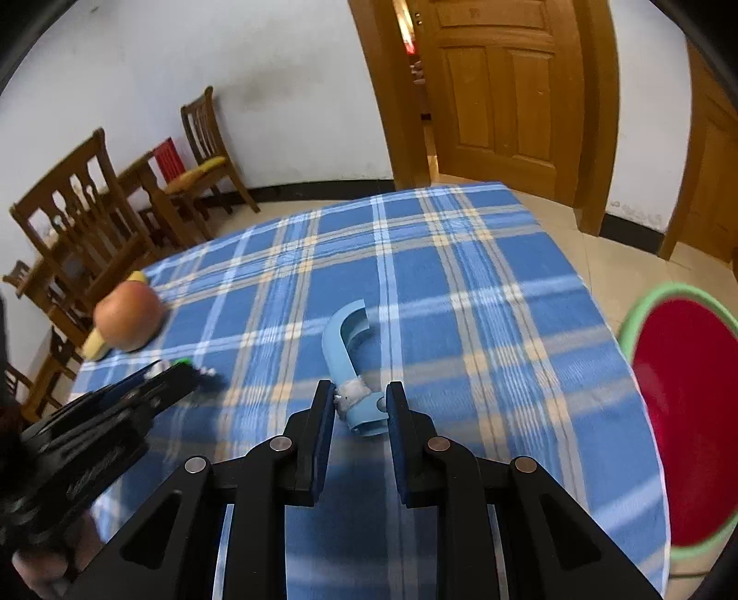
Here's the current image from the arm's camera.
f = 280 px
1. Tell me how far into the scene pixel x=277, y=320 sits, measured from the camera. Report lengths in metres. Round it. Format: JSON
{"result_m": 0.20}
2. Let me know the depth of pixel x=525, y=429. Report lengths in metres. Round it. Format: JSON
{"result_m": 0.11}
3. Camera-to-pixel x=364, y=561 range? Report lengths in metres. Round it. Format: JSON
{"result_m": 0.09}
